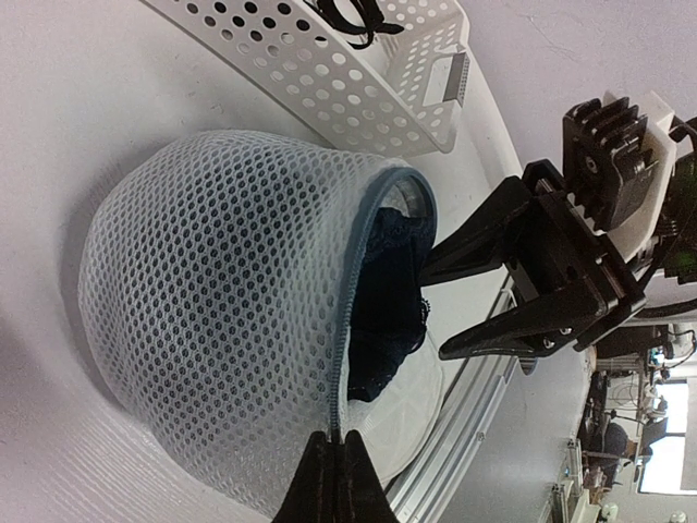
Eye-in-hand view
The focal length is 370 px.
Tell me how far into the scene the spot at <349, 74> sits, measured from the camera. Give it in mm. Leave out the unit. 208
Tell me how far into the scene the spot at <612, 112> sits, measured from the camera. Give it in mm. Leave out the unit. 97
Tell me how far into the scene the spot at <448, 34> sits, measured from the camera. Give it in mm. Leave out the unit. 316
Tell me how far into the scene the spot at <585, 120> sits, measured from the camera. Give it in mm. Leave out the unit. 103
